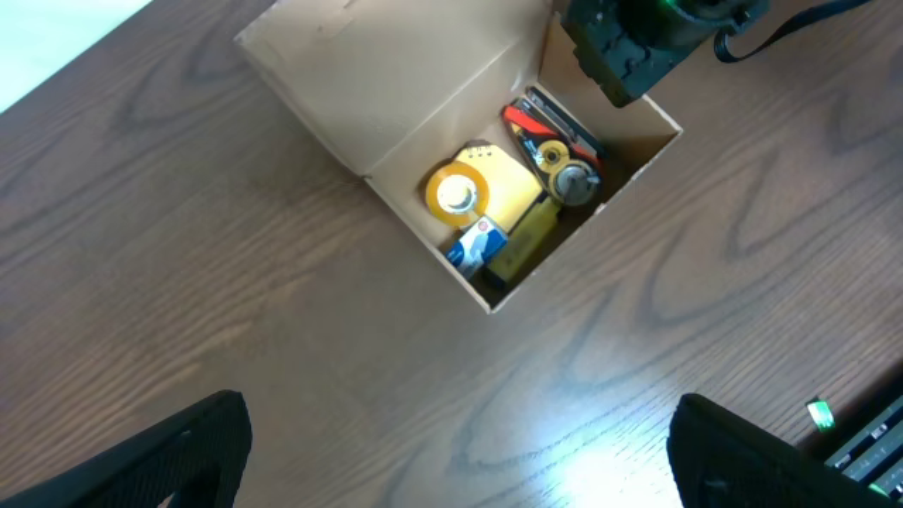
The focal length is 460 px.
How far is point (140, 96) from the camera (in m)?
0.472
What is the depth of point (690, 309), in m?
0.402
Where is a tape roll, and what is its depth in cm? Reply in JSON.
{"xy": [456, 185], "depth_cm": 40.2}
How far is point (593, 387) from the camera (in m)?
0.399
